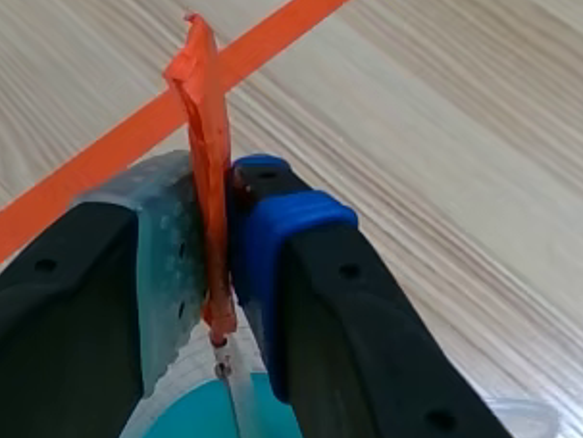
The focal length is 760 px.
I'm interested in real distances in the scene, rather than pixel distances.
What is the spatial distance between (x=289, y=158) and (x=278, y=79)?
1.73 inches

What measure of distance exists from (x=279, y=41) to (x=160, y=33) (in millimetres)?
59

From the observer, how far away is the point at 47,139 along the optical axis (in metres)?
0.335

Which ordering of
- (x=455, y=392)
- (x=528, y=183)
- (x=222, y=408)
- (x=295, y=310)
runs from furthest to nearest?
1. (x=528, y=183)
2. (x=222, y=408)
3. (x=295, y=310)
4. (x=455, y=392)

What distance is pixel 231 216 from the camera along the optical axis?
0.402 ft

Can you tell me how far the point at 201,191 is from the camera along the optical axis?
119 millimetres

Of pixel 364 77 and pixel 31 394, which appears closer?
pixel 31 394

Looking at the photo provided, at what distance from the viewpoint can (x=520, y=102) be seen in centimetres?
34.8

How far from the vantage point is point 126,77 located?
0.351m

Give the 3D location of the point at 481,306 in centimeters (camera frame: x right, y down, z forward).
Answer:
(7.6, 3.5, 30.2)

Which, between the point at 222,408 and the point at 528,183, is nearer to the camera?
the point at 222,408

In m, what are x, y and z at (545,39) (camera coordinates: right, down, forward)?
(0.125, -0.089, 0.365)

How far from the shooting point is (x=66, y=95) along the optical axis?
0.346 meters

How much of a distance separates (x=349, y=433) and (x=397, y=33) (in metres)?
0.313

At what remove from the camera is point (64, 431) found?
0.089 meters

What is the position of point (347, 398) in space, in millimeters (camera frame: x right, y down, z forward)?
(6, 18, 77)

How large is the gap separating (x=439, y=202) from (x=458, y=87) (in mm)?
63

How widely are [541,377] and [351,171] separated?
0.113 meters

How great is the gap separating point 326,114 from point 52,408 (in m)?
0.271

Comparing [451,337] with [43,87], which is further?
[43,87]

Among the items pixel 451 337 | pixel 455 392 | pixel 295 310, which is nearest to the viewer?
pixel 455 392

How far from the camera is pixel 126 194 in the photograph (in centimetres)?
10.7

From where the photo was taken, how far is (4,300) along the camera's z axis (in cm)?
8.1
